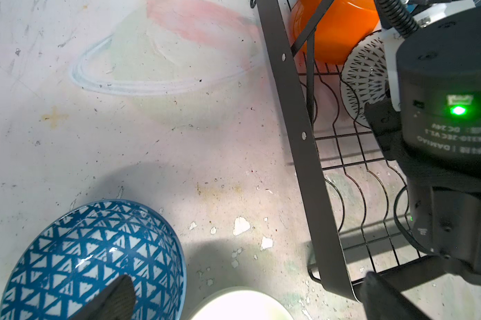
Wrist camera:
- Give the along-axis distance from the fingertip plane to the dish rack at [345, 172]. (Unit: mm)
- about 198 mm
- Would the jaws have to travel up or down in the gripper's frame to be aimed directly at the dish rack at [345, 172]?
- down
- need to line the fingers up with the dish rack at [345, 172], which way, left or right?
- right
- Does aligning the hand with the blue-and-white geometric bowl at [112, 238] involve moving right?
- no
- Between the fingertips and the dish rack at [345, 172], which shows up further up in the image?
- the dish rack at [345, 172]
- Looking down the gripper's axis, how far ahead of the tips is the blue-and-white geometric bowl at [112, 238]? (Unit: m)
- about 0.088 m
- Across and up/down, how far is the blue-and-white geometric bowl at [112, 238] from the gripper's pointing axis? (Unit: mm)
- 119 mm left, then 75 mm down
